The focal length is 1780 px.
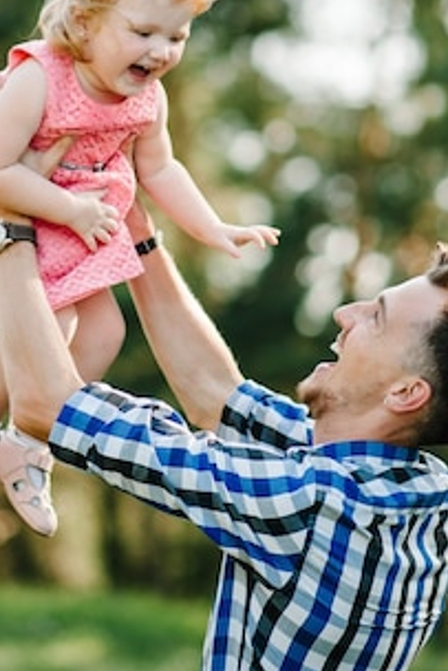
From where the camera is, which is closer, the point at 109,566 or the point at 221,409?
the point at 221,409

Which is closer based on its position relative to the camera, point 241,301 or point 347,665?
point 347,665

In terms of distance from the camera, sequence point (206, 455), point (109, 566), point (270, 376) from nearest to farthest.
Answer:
point (206, 455)
point (270, 376)
point (109, 566)

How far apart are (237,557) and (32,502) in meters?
0.42

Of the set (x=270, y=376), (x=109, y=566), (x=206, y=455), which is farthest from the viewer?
(x=109, y=566)

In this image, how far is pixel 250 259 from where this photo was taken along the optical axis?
18647 millimetres

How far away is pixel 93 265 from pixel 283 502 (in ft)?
1.77

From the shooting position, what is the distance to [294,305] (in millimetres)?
16642

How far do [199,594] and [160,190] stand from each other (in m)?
22.3

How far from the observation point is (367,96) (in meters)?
20.8

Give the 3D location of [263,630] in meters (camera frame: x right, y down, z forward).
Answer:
(0.06, 0.46, 2.84)

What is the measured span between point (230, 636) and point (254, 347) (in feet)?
44.4

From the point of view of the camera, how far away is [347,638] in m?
2.83

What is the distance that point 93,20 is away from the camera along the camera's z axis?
2876 mm

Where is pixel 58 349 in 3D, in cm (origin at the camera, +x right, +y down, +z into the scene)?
(-26, 2, 281)

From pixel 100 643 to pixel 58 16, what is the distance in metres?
12.7

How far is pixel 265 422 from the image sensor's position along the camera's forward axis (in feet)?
10.2

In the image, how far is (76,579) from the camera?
1238 inches

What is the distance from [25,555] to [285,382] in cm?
1257

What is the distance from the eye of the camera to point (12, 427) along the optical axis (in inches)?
119

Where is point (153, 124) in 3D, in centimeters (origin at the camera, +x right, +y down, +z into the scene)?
(-12, -37, 312)

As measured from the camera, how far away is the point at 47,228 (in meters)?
2.97

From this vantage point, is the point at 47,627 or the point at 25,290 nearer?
the point at 25,290
